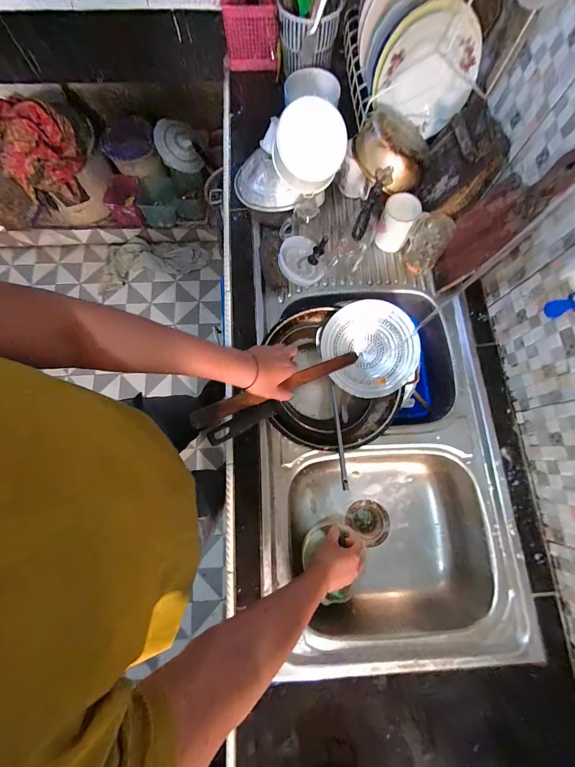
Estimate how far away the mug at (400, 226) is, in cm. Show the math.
Endpoints: (412, 194), (381, 250)
Physical size ≈ 15.2 cm
Size in pixels = √((412 − 381)² + (250 − 194)²) = 64 px
Focal length ≈ 300 px
Depth = focal length × physical size ÷ size in pixels = 300 × 15.2 ÷ 64 = 71.2 cm
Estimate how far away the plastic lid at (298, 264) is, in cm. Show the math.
Endpoints: (300, 235), (300, 287)
Physical size ≈ 12.2 cm
Size in pixels = 287 − 235 = 52 px
Depth = focal length × physical size ÷ size in pixels = 300 × 12.2 ÷ 52 = 70.4 cm
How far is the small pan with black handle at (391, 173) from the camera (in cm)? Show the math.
Endpoints: (383, 104), (358, 240)
Physical size ≈ 29.9 cm
Size in pixels = √((383 − 358)² + (240 − 104)²) = 138 px
Depth = focal length × physical size ÷ size in pixels = 300 × 29.9 ÷ 138 = 65.0 cm
